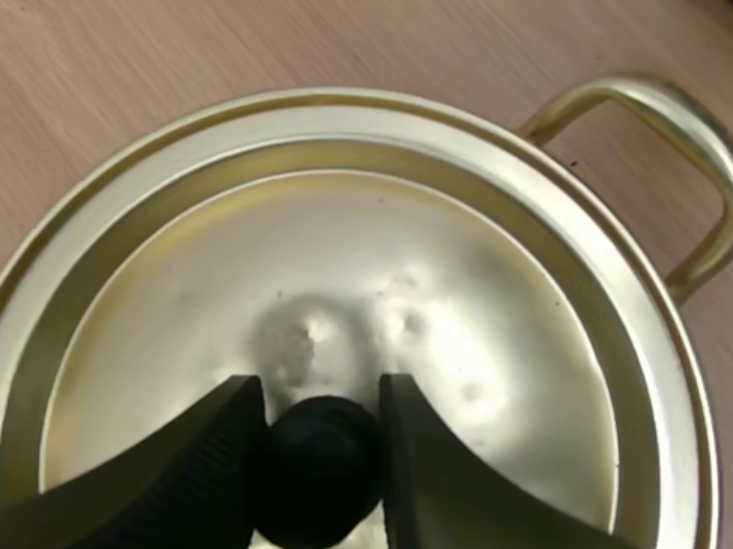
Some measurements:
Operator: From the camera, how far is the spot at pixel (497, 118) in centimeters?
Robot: 21.5cm
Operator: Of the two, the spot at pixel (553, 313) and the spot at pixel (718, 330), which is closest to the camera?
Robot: The spot at pixel (553, 313)
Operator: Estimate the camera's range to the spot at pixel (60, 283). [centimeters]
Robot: 14.3cm
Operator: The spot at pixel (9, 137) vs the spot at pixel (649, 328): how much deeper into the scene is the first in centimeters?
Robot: 9.7cm
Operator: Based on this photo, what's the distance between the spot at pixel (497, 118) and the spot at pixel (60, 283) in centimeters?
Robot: 15.5cm
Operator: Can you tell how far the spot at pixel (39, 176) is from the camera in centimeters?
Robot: 22.5cm
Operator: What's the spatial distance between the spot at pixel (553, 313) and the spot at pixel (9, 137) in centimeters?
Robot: 21.3cm
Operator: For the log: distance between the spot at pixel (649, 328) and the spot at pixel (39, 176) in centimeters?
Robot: 21.7cm
